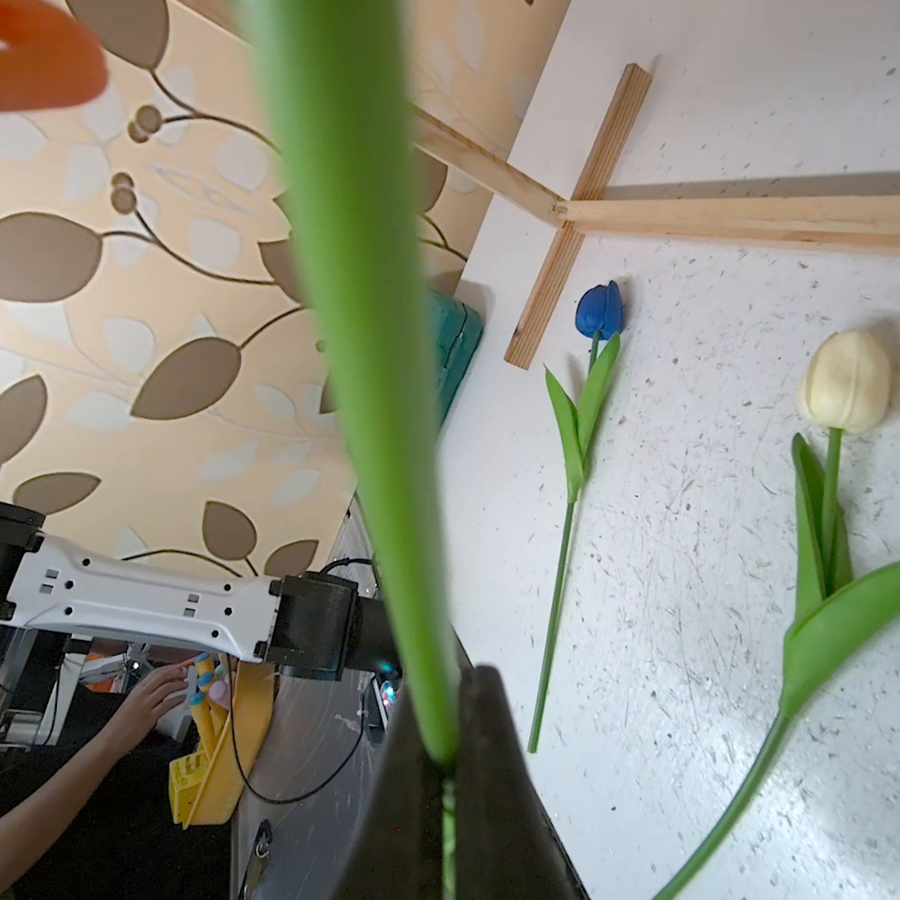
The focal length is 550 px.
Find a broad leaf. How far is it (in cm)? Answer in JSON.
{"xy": [557, 393], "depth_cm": 44.5}
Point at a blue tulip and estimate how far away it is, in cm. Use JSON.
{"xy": [601, 313], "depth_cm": 41.9}
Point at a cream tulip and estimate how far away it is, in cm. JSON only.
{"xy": [843, 396], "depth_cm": 24.4}
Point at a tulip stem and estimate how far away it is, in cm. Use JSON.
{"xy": [771, 746], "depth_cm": 25.4}
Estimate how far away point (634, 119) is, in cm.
49.1
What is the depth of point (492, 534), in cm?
50.2
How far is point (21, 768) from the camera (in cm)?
83.0
